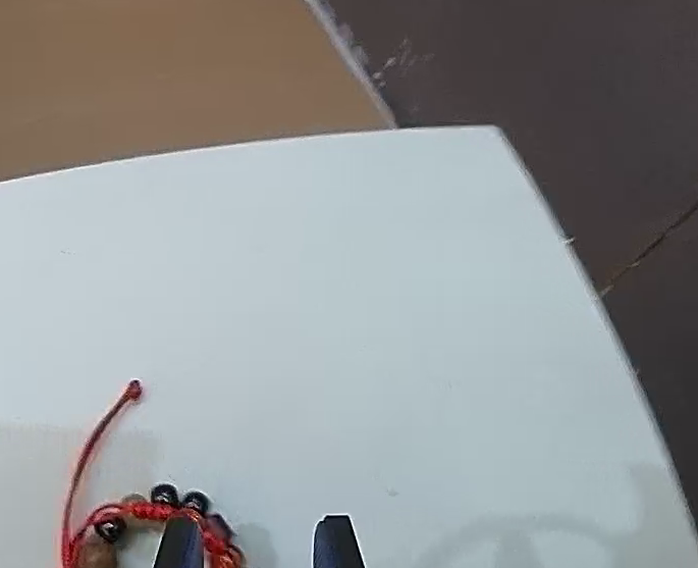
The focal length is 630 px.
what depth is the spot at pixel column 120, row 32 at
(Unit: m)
0.883 m
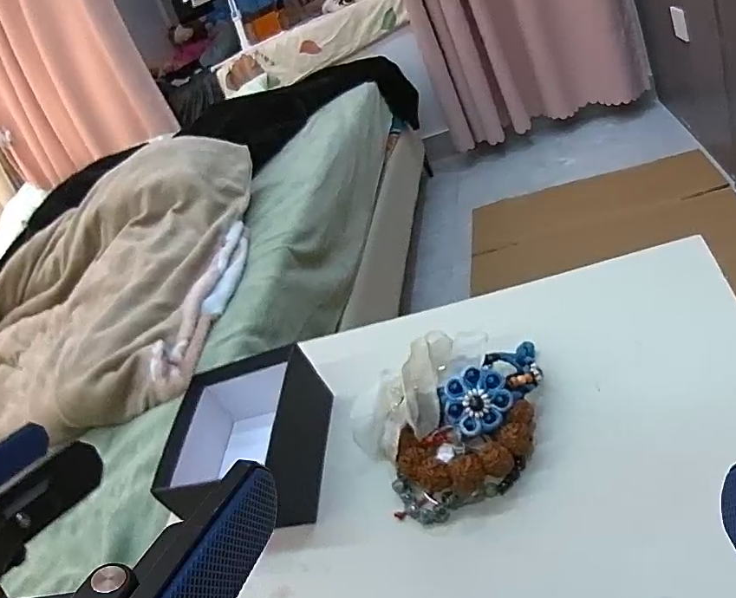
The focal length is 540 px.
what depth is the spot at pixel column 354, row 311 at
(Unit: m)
0.865 m
